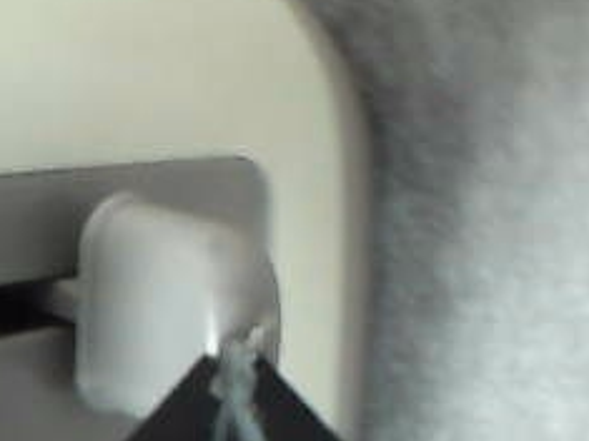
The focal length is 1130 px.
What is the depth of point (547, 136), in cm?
19.4
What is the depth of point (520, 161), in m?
0.20
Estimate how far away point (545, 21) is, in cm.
19.3
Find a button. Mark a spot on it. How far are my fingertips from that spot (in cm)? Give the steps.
Where the fingertips would meet: at (252, 377), depth ≈ 13.4 cm
Button: at (161, 306), depth ≈ 14.4 cm
Ahead = object depth - fingertip depth = 14.4 - 13.4 = 1.0 cm
Right of the fingertips ≈ -1.2 cm
Down from the fingertips ≈ -0.7 cm
Distance = √(ahead² + right² + down²) = √(1.0² + (-1.2)² + (-0.7)²) = 1.7 cm
